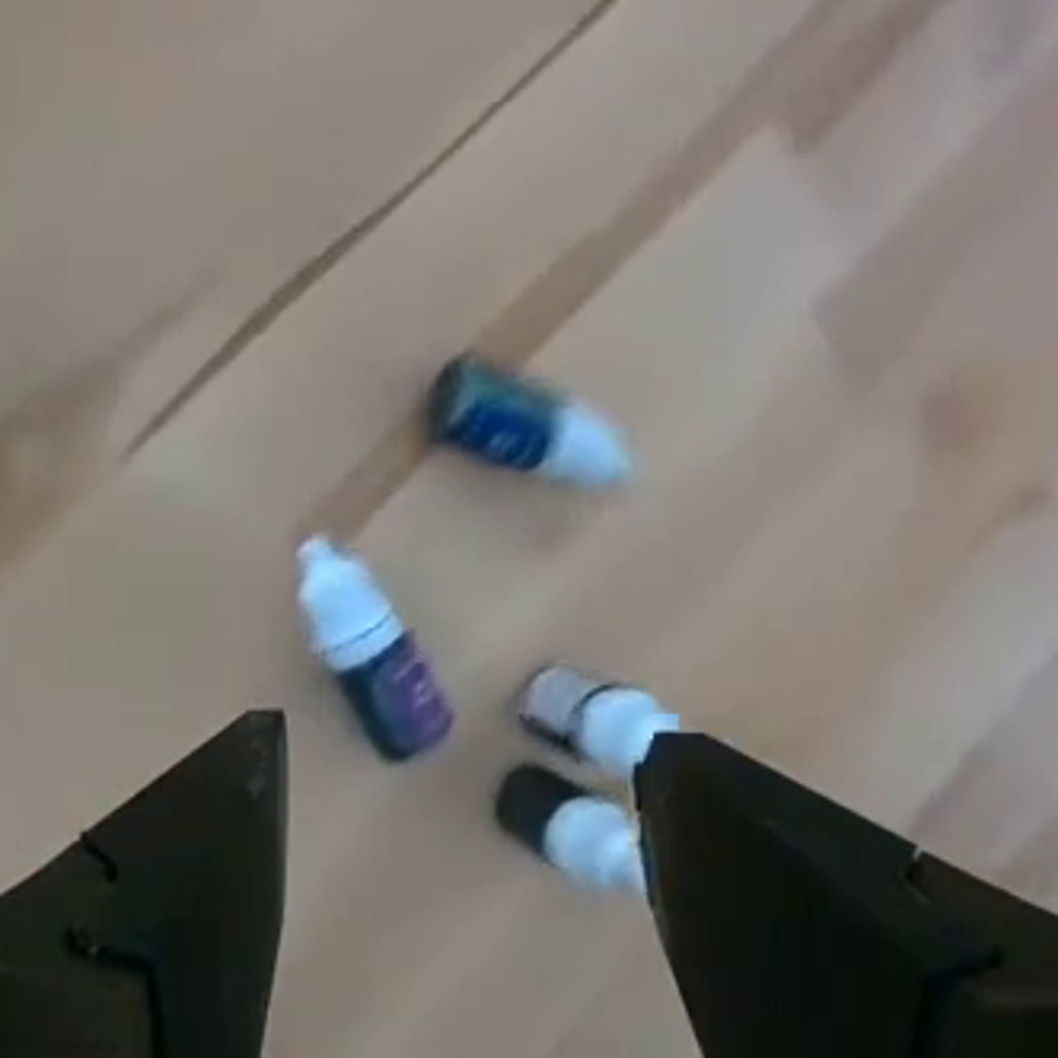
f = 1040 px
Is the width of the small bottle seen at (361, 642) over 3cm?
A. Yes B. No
B
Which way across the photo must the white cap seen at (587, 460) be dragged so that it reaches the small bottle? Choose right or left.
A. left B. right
A
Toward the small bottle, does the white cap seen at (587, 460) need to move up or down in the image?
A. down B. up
A
